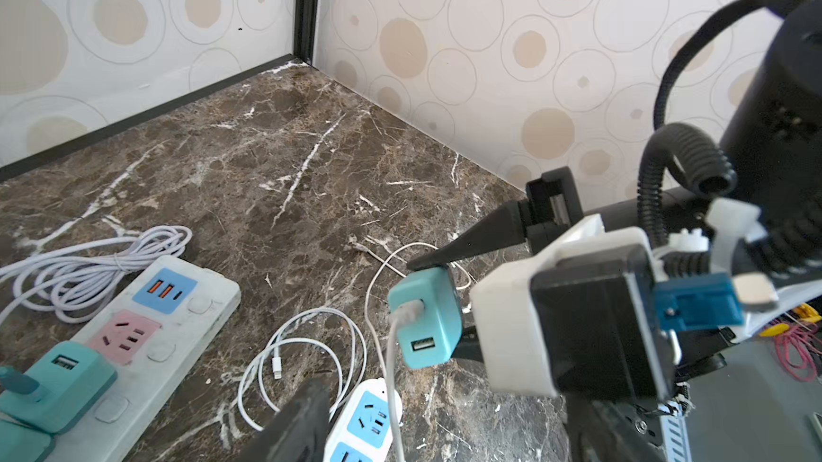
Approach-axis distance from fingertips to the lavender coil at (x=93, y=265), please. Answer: 7.1 inches
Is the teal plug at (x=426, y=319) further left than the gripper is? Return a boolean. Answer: True
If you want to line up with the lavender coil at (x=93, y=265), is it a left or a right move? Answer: Left
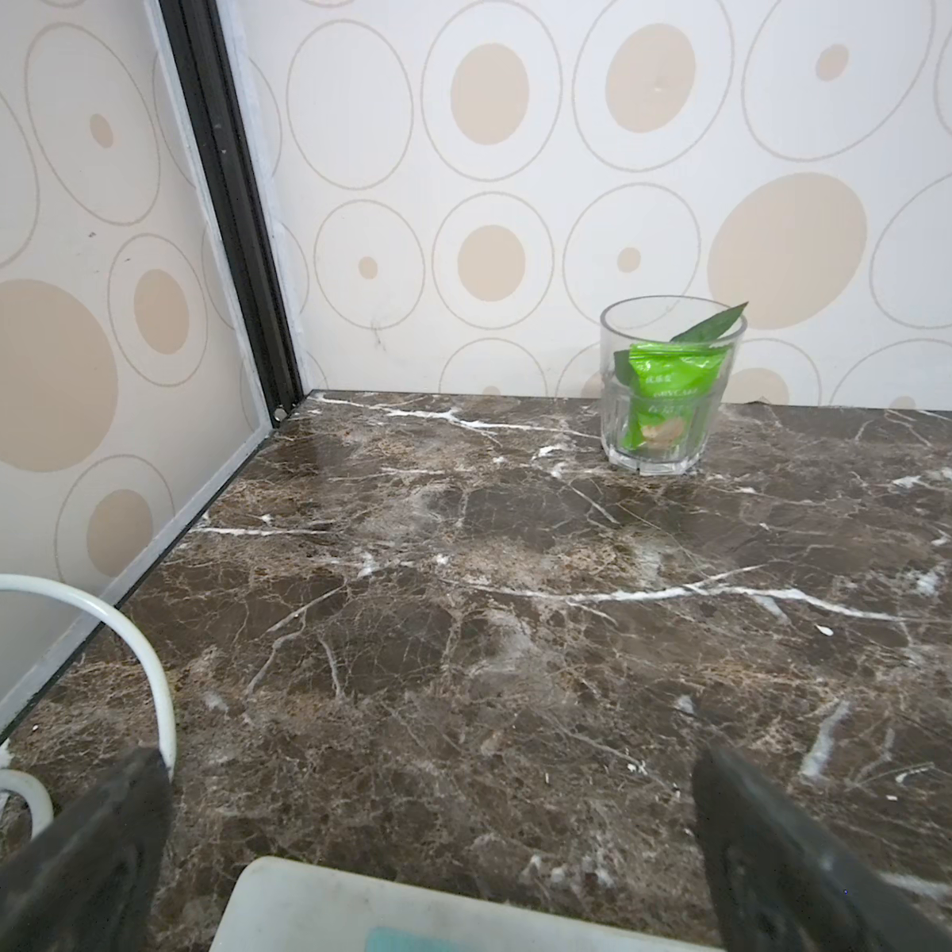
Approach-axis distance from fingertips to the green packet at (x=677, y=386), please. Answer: 9.7 inches
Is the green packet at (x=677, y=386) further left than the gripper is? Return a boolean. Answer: False
